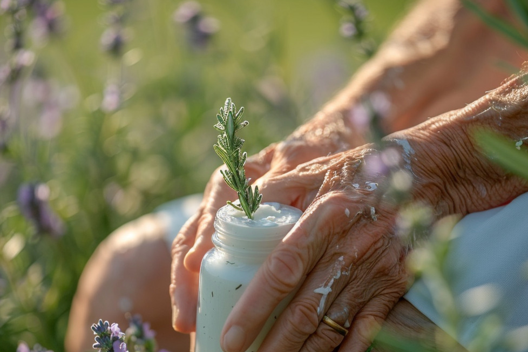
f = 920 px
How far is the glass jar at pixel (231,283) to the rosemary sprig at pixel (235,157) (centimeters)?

The distance is about 7.5 centimeters.

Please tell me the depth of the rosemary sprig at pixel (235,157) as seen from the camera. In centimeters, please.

I'd say 52.2 centimeters.

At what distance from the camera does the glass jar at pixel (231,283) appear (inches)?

Close to 21.3 inches.

